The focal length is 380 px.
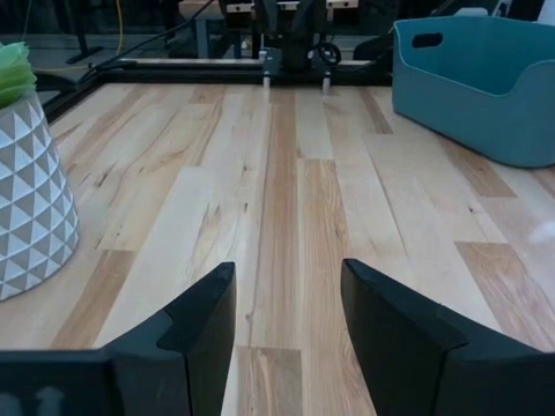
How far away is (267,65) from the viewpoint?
69.2 cm

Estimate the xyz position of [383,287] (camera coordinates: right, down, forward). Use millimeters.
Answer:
(24, 18, 87)

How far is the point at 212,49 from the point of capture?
2055 millimetres

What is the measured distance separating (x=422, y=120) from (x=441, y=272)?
299 millimetres

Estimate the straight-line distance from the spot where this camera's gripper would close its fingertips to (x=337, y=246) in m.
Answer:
0.218

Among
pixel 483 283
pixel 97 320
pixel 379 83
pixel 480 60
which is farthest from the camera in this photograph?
pixel 379 83

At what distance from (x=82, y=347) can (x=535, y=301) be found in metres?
0.316

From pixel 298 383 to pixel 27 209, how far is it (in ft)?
0.693

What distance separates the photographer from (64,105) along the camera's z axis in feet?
1.866

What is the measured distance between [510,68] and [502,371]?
0.651 metres

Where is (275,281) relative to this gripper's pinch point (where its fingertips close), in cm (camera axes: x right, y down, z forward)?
(-0.5, 3.6, 17.5)

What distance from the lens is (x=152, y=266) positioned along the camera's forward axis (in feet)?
0.960

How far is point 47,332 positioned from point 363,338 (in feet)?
0.767

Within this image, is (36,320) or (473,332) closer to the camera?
(473,332)

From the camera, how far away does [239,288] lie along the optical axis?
27.8 centimetres

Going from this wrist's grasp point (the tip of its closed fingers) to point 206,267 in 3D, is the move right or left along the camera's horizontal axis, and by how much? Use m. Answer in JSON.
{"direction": "left", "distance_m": 0.060}

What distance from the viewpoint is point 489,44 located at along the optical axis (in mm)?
593

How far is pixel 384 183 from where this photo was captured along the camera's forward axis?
1.356ft

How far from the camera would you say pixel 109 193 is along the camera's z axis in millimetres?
379

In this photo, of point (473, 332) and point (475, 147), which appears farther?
point (475, 147)

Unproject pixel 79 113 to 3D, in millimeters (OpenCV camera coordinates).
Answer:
(-311, -148, 564)

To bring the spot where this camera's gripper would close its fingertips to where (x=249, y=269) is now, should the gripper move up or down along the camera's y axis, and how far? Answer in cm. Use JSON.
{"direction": "down", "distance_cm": 2.9}

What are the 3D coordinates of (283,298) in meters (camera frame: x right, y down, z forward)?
(0.004, 0.066, 0.271)

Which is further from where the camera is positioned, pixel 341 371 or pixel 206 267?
pixel 206 267

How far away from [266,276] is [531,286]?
0.655ft

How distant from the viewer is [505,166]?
0.449 m

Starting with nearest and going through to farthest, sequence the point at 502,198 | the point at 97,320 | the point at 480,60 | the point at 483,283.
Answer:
the point at 97,320, the point at 483,283, the point at 502,198, the point at 480,60
